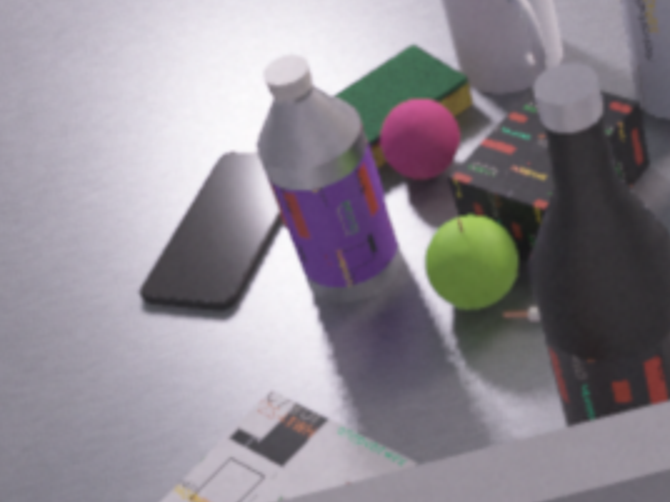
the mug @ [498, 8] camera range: 48.1 inches
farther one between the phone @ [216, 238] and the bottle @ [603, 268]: the phone
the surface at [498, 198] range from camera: 43.6 inches
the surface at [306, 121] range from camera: 42.1 inches
